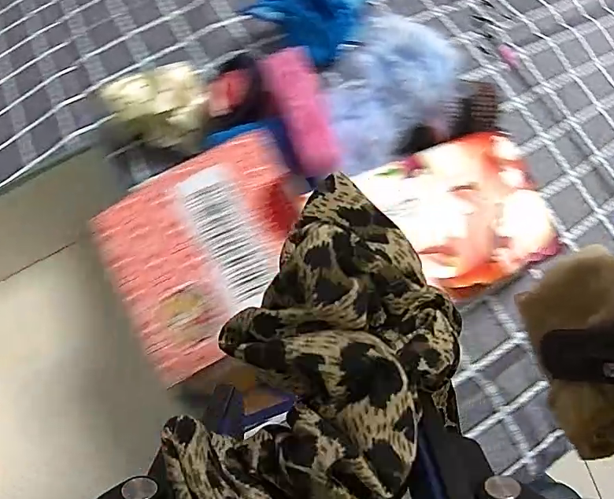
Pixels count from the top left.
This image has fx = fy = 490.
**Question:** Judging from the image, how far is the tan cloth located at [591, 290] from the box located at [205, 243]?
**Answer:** roughly 142mm

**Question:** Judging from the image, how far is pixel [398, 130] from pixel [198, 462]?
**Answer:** roughly 267mm

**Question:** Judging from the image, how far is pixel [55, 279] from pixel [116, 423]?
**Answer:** roughly 121mm

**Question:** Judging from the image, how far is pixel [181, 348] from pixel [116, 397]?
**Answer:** roughly 176mm

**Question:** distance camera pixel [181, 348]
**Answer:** roughly 172mm

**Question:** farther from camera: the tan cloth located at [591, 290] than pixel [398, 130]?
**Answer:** no

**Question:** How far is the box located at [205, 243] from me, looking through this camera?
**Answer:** roughly 182mm

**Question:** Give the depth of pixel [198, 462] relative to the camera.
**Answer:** roughly 70mm

